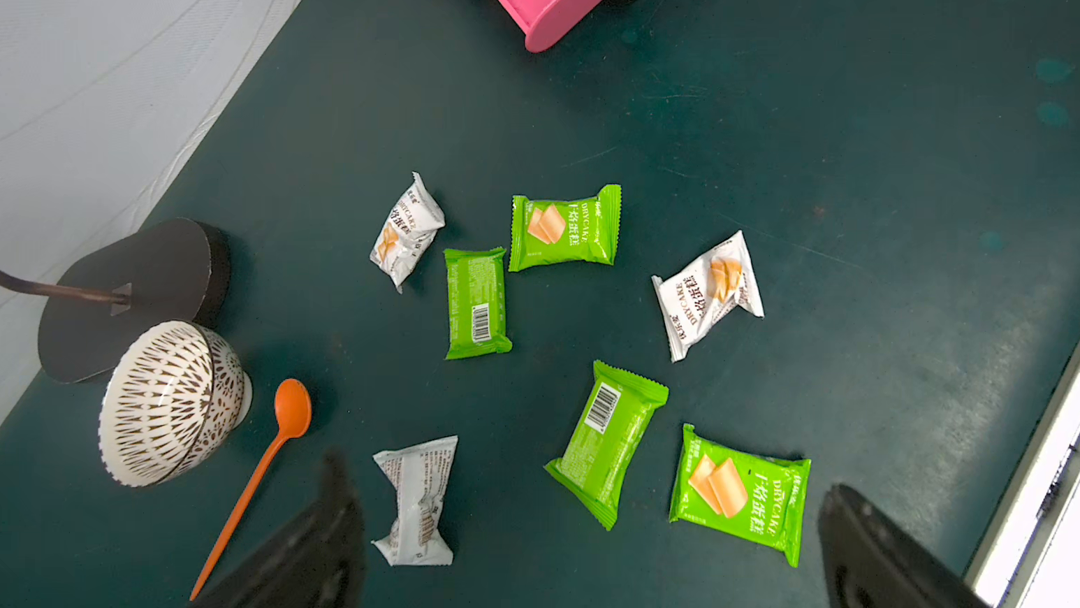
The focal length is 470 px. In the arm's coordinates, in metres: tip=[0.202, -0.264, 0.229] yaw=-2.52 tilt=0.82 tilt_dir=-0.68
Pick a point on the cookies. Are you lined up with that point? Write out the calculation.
Cookies: pixel (563, 230)
Going straight down, the gripper lands at: (686, 439)
Error right in the image ≈ -0.077 m
Error up in the image ≈ 0.130 m
Image right, in the arm's axes = (cos(yaw), sin(yaw)) = (cos(-2.52), sin(-2.52)) = (-0.813, -0.582)
Image up, in the arm's axes = (-sin(yaw), cos(yaw)) = (0.582, -0.813)
Move = error right × image right + error up × image up = -0.077 × (-0.813, -0.582) + 0.130 × (0.582, -0.813) = (0.138, -0.061) m
New position = tip + move = (0.202, -0.264) + (0.138, -0.061) = (0.340, -0.325) m
Length of the move = √(0.138² + (-0.061)²) = 0.151 m
Lined up (within 0.02 m)? 0.151 ≥ 0.02, so no
